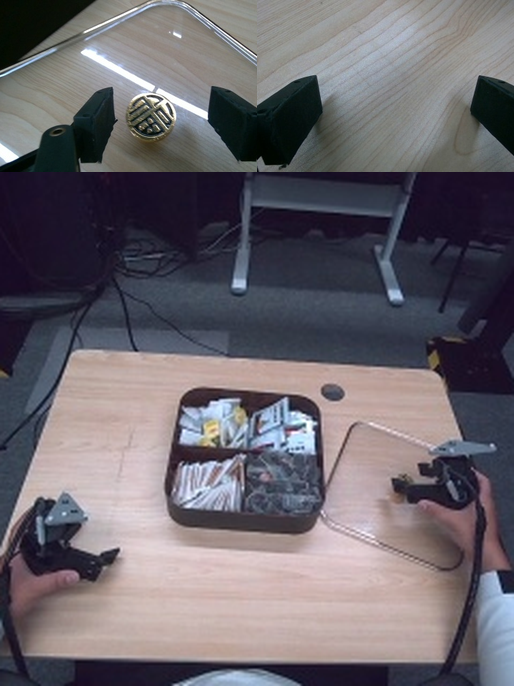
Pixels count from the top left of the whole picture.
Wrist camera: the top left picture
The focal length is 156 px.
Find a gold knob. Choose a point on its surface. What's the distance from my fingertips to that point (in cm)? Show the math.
Where the fingertips would meet: at (160, 95), depth ≈ 11.2 cm
Gold knob: at (150, 116), depth ≈ 10.6 cm
Forward = object depth − fingertip depth = 10.6 − 11.2 = -0.6 cm
Right of the fingertips ≈ -0.7 cm
Down from the fingertips ≈ 1.4 cm
Distance = √(forward² + right² + down²) = √((-0.6)² + (-0.7)² + 1.4²) = 1.7 cm
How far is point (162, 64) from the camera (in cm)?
15.8
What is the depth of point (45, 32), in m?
0.171
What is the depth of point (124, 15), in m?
0.194
